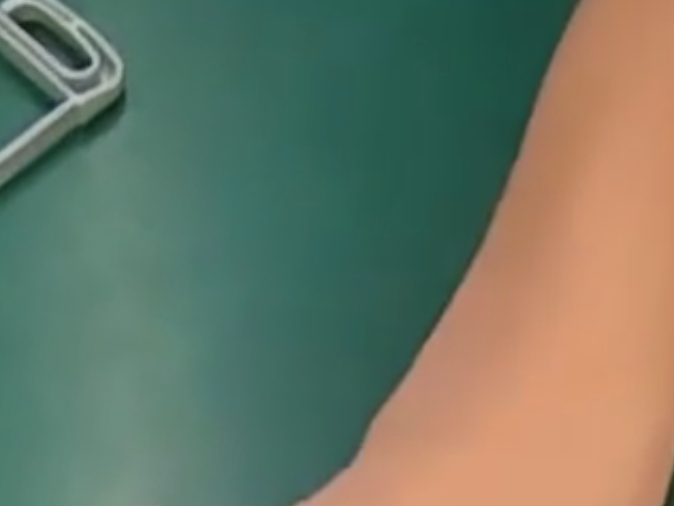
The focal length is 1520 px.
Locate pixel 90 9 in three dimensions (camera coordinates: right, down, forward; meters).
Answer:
(-0.062, -0.061, 0.378)

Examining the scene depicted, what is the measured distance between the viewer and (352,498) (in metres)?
0.257

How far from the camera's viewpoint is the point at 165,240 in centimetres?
36.0

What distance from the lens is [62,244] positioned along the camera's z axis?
0.351 m

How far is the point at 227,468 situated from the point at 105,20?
0.390 ft

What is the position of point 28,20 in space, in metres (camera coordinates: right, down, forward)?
(-0.077, -0.058, 0.373)

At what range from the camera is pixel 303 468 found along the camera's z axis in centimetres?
33.6

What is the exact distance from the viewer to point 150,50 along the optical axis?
1.236ft

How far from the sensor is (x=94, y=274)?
34.8 centimetres

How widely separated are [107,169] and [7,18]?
0.047 m

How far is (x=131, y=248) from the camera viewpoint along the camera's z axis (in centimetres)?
35.4

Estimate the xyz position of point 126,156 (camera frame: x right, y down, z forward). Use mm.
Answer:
(-51, -23, 366)

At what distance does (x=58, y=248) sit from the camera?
350 mm

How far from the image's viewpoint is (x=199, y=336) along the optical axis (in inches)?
13.69
